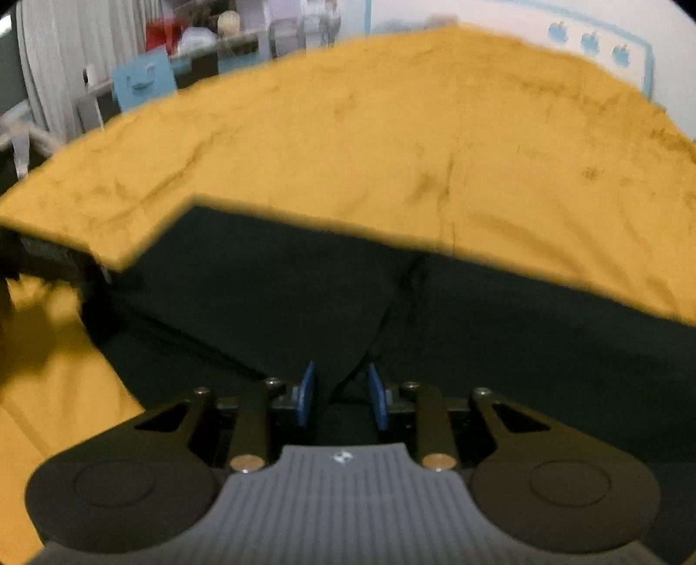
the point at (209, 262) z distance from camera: 198 millimeters
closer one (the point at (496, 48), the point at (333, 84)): The point at (333, 84)
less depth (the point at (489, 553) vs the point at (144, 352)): The point at (489, 553)
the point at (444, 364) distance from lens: 141 millimeters
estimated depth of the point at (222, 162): 406 millimeters
